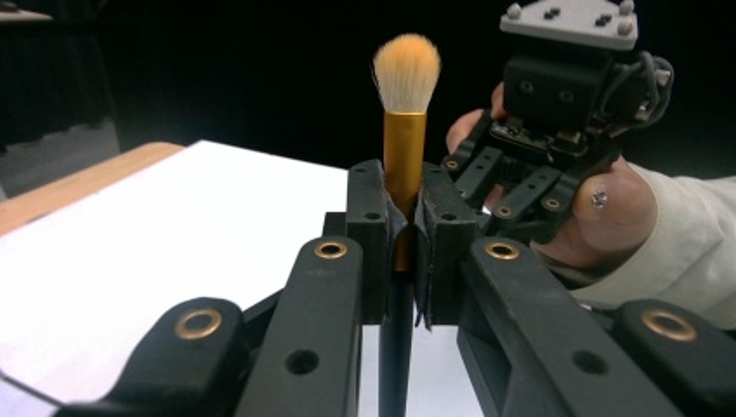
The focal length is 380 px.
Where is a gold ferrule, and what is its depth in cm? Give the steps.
Location: (405, 125)
Edge pixels: (405, 113), (405, 270)
Apparent size = 270 − 113 = 157 px
Actual size ≈ 4.1 cm
Depth = focal length × actual size / apparent size = 380 × 4.1 / 157 = 9.9 cm
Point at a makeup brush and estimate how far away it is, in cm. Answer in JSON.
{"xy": [407, 58], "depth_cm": 9.2}
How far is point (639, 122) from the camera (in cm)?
17.6
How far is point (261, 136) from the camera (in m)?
1.27
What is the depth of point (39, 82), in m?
1.90
